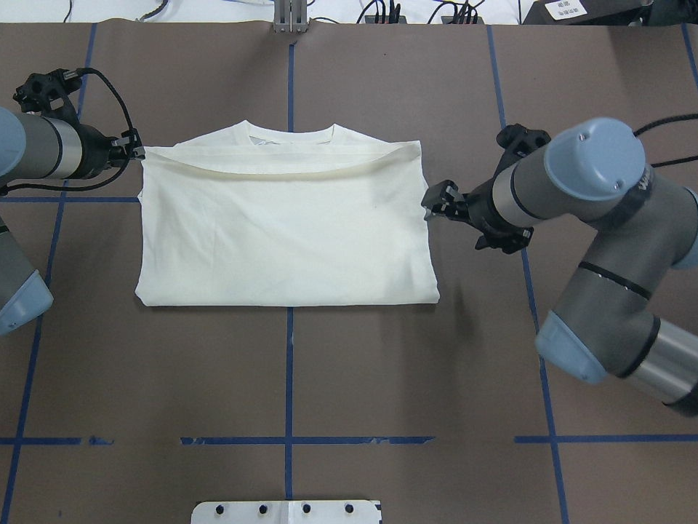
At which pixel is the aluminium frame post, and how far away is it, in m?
(290, 16), 0.991 m
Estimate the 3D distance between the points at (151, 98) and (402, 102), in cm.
48.1
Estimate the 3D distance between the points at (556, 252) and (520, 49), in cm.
44.3
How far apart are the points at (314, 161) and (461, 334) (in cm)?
39.2
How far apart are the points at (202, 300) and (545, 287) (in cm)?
56.8
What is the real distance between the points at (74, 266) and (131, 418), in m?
0.275
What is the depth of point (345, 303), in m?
0.825
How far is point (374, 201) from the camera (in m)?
0.887
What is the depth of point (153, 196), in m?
0.880
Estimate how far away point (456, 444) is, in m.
0.760
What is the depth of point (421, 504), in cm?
73.1
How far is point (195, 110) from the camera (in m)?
0.969
